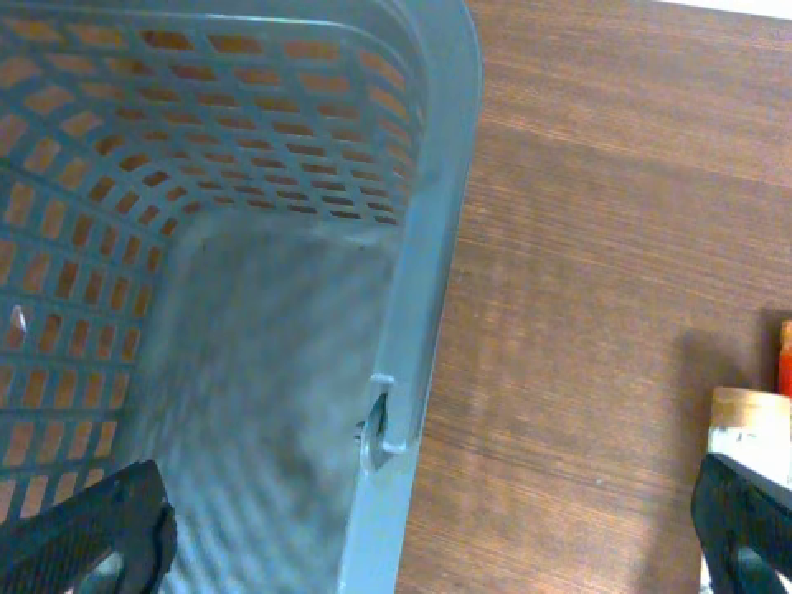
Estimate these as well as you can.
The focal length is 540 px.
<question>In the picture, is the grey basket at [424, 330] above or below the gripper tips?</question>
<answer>above</answer>
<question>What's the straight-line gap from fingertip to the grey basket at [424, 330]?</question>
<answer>5.5 cm</answer>
